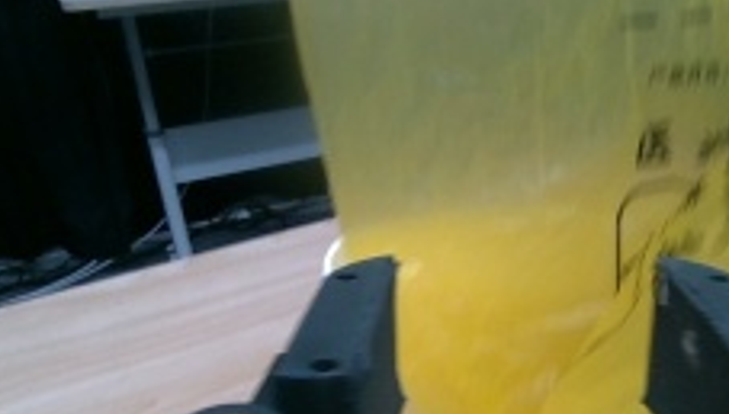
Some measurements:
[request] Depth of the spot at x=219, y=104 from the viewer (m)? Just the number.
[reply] 2.09
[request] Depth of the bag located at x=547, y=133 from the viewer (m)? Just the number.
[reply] 0.20
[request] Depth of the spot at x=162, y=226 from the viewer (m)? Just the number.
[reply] 2.06
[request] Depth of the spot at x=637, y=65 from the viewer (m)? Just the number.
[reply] 0.19
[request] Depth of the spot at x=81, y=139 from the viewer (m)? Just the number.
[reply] 1.95
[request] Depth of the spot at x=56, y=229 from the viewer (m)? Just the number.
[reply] 2.06
